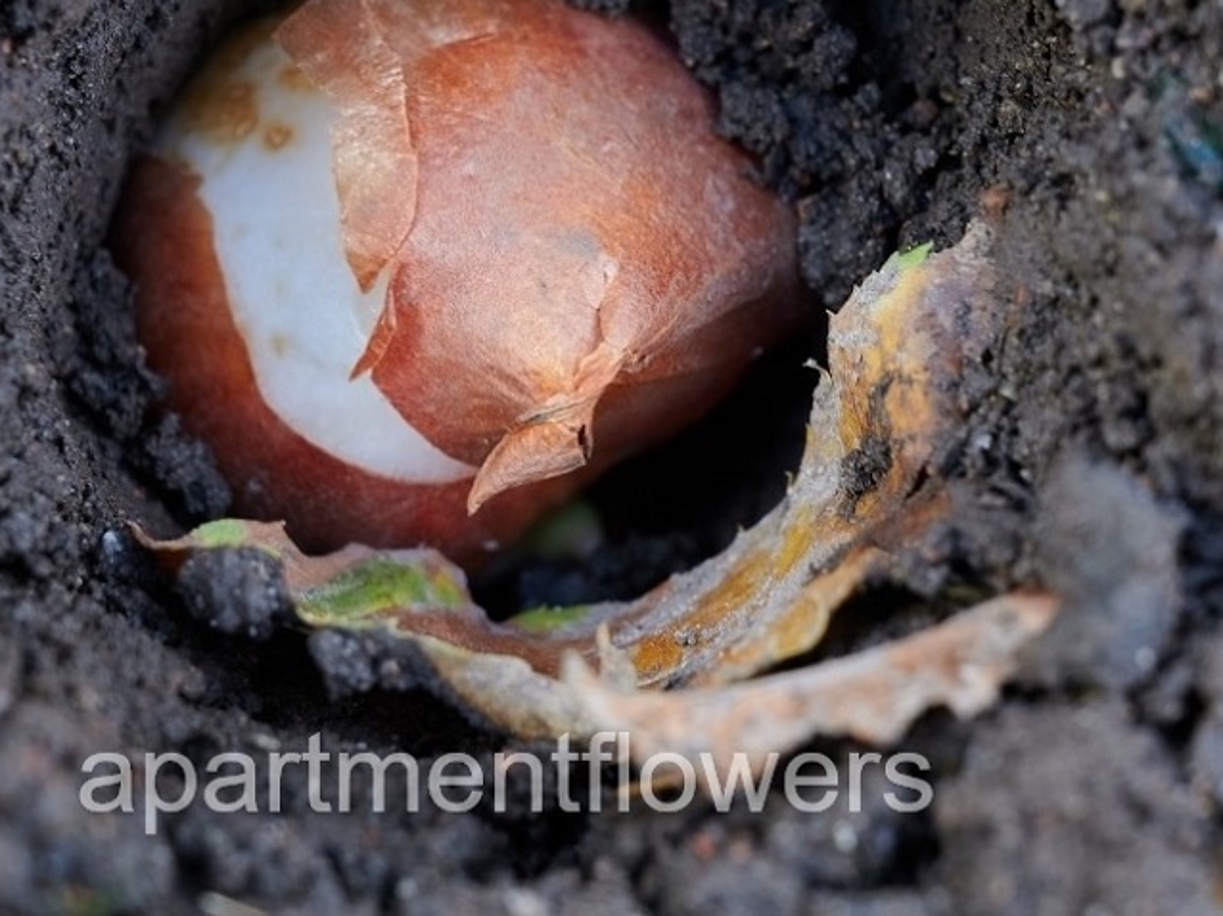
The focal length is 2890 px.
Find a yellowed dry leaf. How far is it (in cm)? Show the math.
Location: (827, 692)
Edge pixels: (595, 729), (1051, 619)
Apparent size = sqrt((1051 - 595)**2 + (729 - 619)**2) = 469 px
Physical size ~ 2.4 cm
Depth = focal length * physical size / apparent size = 2890 * 2.4 / 469 = 14.8 cm
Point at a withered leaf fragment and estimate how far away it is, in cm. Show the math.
Location: (735, 587)
Edge pixels: (167, 566), (940, 491)
Apparent size = sqrt((940 - 167)**2 + (566 - 491)**2) = 777 px
Physical size ~ 4.5 cm
Depth = focal length * physical size / apparent size = 2890 * 4.5 / 777 = 16.7 cm
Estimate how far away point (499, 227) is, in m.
0.179
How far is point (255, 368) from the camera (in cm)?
18.5
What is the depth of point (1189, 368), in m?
0.152
